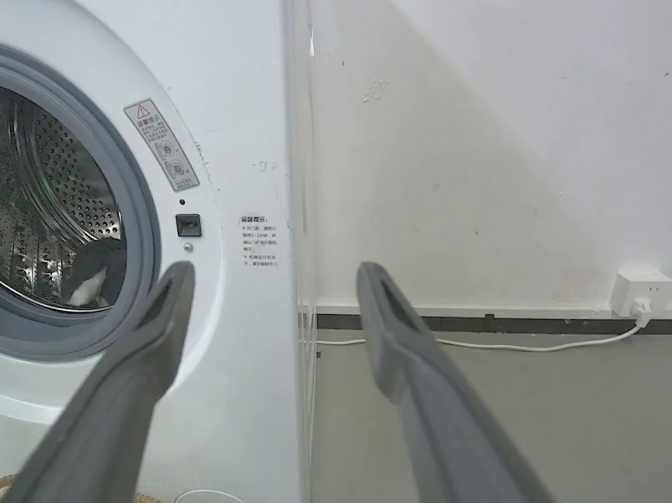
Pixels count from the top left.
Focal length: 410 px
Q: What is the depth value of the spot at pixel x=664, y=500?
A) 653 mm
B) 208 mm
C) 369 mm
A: A
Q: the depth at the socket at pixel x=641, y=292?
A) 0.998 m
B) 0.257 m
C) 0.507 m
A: A
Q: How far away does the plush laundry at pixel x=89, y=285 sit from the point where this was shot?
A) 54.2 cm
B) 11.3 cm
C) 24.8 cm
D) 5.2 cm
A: A
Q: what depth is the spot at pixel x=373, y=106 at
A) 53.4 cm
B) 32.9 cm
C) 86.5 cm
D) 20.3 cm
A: C
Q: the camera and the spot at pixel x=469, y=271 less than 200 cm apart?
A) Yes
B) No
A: A
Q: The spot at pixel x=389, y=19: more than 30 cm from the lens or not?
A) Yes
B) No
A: A
